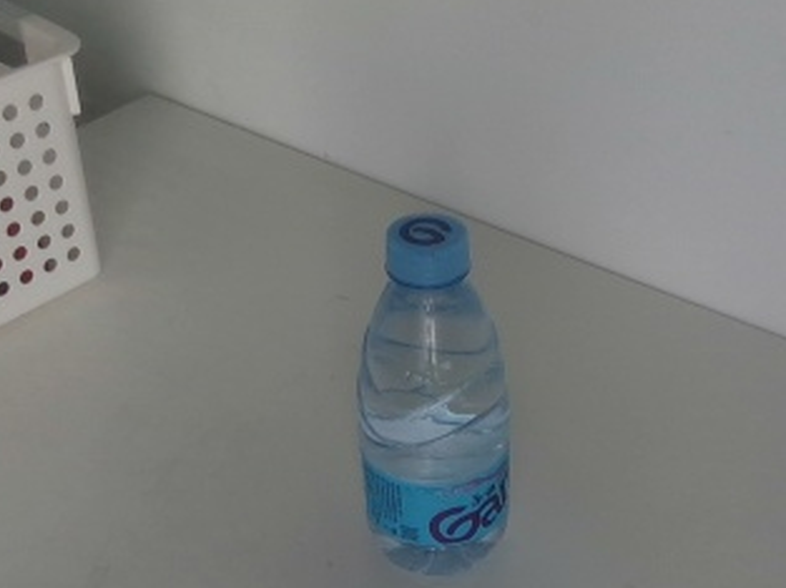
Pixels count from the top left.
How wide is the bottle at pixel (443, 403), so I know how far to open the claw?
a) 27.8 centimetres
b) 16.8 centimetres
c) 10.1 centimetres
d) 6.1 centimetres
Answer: d) 6.1 centimetres
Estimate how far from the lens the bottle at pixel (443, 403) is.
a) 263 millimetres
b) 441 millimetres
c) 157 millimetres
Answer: b) 441 millimetres
